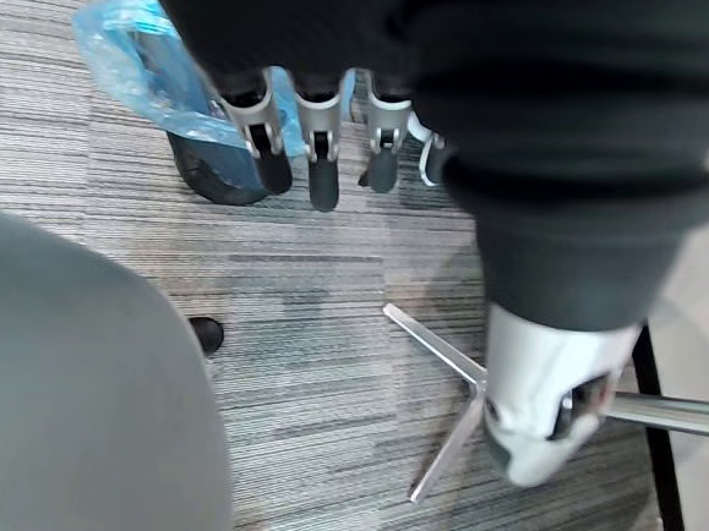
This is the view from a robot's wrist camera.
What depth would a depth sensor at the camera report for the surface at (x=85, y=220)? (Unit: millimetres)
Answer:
523 mm.
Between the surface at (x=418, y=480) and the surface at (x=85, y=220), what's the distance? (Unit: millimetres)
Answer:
663 mm.
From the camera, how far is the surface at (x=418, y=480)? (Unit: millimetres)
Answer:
637 mm.
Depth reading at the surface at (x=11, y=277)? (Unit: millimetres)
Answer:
110 mm.
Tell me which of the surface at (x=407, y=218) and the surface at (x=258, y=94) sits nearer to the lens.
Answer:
The surface at (x=258, y=94).
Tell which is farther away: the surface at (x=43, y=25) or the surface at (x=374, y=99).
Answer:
The surface at (x=43, y=25).
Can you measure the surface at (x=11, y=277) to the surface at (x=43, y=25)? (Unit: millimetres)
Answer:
681 mm.
